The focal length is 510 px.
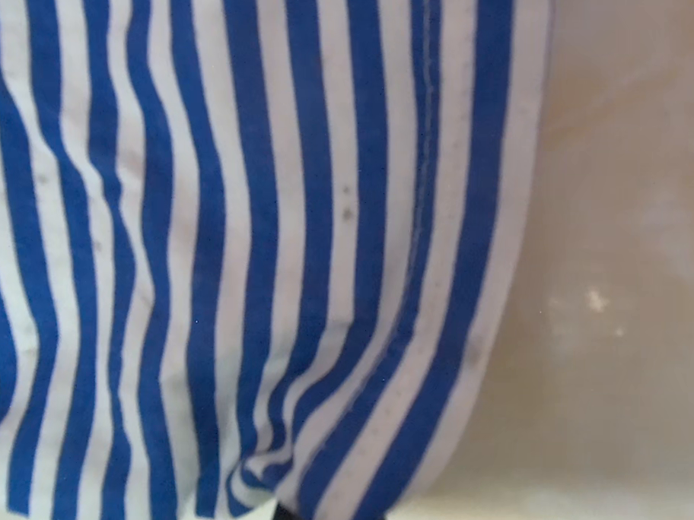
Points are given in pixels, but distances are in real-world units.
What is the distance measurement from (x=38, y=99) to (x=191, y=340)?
0.150 ft

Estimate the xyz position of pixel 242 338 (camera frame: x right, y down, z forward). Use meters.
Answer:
(-0.019, 0.013, 0.093)

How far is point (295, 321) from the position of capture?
91mm

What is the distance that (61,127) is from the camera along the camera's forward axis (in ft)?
0.260

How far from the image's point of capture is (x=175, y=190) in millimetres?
83

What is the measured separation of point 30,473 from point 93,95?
7.6 centimetres

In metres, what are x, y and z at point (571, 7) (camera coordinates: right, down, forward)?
(0.032, -0.034, 0.071)

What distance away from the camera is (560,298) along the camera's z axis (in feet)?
0.288

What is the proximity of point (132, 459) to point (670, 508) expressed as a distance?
0.101 m

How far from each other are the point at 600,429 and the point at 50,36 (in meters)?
0.111

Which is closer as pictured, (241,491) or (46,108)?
(46,108)

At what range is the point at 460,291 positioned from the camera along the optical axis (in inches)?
3.35

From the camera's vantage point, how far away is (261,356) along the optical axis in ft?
0.309

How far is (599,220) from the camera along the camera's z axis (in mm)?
82

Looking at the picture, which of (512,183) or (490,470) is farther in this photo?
(490,470)

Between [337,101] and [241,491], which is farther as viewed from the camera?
[241,491]

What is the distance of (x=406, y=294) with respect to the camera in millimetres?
86

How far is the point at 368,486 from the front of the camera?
0.287 ft

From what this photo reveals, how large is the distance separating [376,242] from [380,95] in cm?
2.2

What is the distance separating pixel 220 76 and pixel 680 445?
0.098m

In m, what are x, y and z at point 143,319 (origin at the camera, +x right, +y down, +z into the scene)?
(-0.037, 0.010, 0.093)
